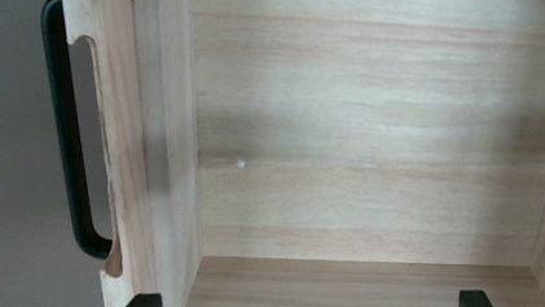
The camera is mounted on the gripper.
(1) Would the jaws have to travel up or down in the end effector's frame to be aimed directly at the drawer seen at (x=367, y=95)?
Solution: Shift up.
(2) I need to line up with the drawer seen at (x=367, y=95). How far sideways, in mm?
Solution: Probably 28 mm to the right.
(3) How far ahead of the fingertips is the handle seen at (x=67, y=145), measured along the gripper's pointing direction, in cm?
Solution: About 12 cm along the axis.
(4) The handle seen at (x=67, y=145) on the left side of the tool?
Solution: Yes.
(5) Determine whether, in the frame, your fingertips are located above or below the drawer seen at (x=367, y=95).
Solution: The fingertips appear below the drawer seen at (x=367, y=95) in the frame.
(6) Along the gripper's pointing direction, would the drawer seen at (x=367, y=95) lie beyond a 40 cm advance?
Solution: No.
